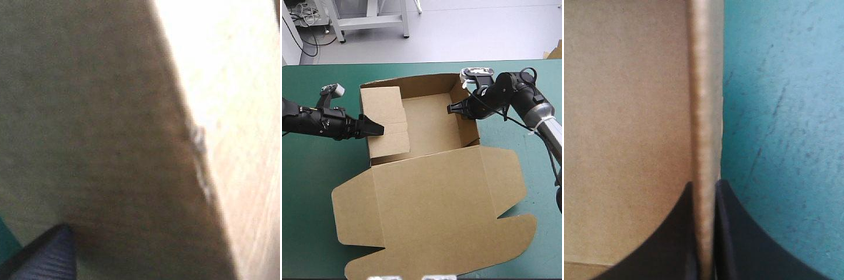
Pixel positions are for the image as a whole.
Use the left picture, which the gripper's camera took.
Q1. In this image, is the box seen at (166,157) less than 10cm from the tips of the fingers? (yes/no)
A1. yes

